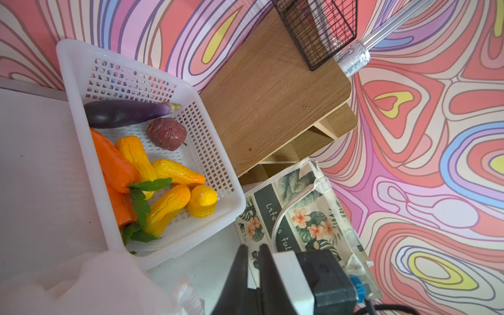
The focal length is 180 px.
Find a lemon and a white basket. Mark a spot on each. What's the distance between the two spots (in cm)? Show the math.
Lemon: pixel (203, 195), depth ≈ 37.6 cm
White basket: pixel (100, 74), depth ≈ 33.1 cm
Difference across the image ≈ 28.6 cm
Depth difference = 37.6 − 33.1 = 4.5 cm
Straight-line distance = √(difference across the image² + depth difference²) = √(28.6² + 4.5²) = 29.0 cm
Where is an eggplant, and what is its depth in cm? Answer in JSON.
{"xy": [109, 114], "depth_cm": 32.7}
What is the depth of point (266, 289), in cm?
6.5
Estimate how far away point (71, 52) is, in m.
0.273
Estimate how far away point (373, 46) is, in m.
0.661
